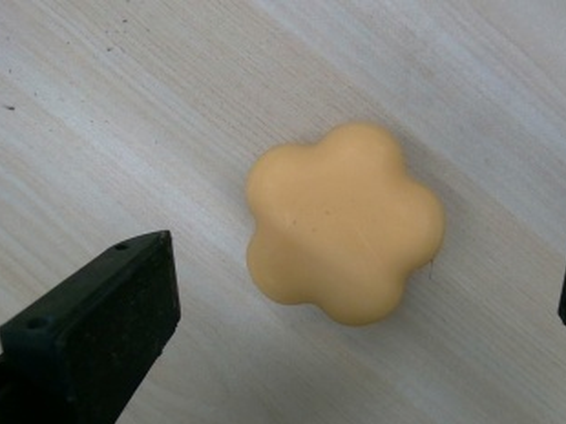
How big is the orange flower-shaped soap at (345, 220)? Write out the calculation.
Physical size: about 6.1 cm
Edges: (345, 125), (345, 322)
Apparent size = 322 - 125 = 197 px
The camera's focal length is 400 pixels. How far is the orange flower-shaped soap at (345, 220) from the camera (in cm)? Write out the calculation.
Distance from the camera = focal length * physical size / apparent size = 400 * 6.1 / 197 = 12.4 cm
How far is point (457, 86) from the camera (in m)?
0.147
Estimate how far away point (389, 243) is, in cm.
11.9
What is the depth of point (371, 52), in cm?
14.7
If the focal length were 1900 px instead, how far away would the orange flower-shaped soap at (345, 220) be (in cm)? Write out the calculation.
Distance from the camera = focal length * physical size / apparent size = 1900 * 6.1 / 197 = 58.8 cm
